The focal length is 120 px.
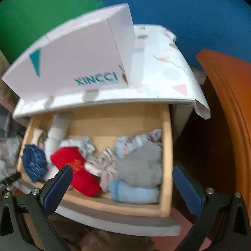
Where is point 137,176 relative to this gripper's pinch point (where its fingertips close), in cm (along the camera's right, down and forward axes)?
(2.1, 4.2, 5.9)

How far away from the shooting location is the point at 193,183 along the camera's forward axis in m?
0.069

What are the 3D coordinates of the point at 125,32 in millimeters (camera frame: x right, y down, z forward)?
(1, -147, 145)

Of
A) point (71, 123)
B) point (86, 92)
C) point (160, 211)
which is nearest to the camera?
point (160, 211)

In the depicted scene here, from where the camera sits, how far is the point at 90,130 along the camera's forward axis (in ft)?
1.021

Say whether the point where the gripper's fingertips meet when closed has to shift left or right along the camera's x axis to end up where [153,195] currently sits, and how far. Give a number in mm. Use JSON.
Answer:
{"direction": "right", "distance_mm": 51}

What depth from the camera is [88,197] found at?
0.663ft

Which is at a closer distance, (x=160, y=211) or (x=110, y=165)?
(x=160, y=211)

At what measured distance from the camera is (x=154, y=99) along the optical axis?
0.157 m

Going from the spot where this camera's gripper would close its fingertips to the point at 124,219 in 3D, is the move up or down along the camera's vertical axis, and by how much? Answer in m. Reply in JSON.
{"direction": "down", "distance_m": 0.093}

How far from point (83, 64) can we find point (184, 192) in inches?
7.04

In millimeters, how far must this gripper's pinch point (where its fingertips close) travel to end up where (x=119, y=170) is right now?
84

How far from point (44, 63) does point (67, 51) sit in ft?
0.162

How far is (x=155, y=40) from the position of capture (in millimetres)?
233

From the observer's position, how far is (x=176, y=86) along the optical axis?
158 millimetres

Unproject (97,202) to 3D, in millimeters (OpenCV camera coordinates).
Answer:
(-49, 134, 171)

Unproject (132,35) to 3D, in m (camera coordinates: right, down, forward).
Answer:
(0.016, -0.197, 0.205)

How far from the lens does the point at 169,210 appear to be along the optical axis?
0.139m

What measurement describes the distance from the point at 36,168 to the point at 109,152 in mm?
175

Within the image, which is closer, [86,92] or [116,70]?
[116,70]

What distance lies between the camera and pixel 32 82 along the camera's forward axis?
165 millimetres

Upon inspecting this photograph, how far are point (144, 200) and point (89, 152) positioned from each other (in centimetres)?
15.8

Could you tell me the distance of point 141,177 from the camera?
0.183 meters

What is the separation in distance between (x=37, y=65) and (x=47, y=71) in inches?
0.85

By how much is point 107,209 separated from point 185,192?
0.140 meters

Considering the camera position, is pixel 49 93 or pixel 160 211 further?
pixel 49 93

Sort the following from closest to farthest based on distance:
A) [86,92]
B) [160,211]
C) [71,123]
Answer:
1. [160,211]
2. [86,92]
3. [71,123]
